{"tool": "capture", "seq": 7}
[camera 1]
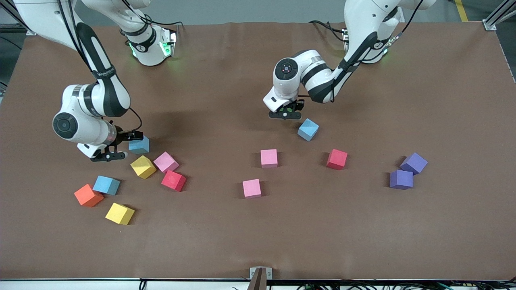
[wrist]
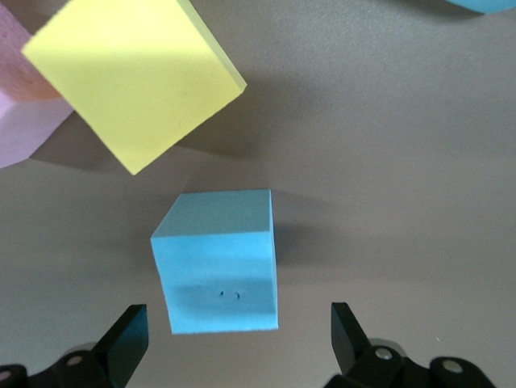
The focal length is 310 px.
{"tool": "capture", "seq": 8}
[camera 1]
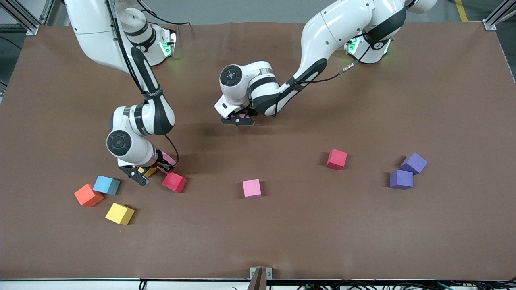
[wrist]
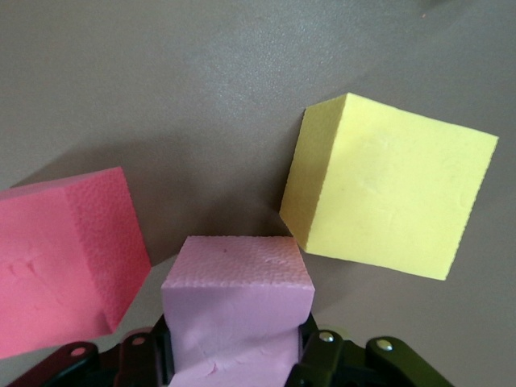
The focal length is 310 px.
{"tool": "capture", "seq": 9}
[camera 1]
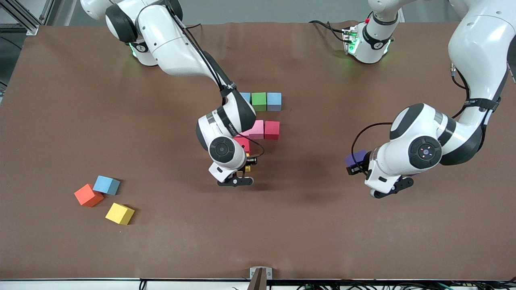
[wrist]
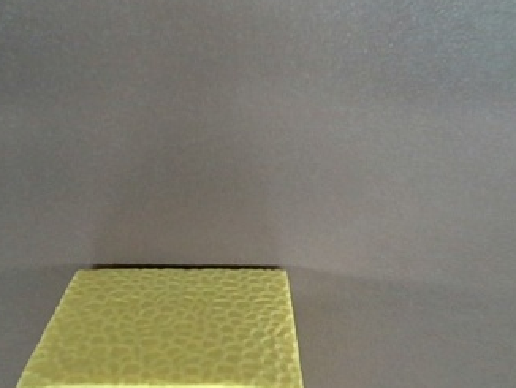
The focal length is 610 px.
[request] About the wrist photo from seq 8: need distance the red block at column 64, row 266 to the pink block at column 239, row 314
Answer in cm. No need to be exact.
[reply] 7
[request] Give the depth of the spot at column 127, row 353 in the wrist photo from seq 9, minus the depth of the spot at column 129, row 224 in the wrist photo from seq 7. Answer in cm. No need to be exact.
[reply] -8
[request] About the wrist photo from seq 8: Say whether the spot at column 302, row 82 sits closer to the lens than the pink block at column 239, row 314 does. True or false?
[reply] false
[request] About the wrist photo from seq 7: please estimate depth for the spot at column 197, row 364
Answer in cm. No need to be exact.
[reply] 26
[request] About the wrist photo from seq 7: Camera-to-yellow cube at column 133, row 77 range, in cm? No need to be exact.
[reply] 12
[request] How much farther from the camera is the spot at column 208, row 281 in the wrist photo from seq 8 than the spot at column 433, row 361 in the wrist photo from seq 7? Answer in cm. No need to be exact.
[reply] 2
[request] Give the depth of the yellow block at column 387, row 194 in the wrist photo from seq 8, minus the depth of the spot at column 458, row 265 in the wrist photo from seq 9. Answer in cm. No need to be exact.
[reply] -6
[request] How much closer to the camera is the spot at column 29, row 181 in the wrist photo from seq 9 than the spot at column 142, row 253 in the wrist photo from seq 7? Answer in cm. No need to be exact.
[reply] 5
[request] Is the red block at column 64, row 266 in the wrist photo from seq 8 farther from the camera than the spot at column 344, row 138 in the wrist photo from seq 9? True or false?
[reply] false
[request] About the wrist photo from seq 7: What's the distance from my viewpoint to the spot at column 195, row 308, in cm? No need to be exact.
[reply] 16
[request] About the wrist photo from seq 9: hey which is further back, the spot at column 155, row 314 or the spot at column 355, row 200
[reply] spot at column 355, row 200
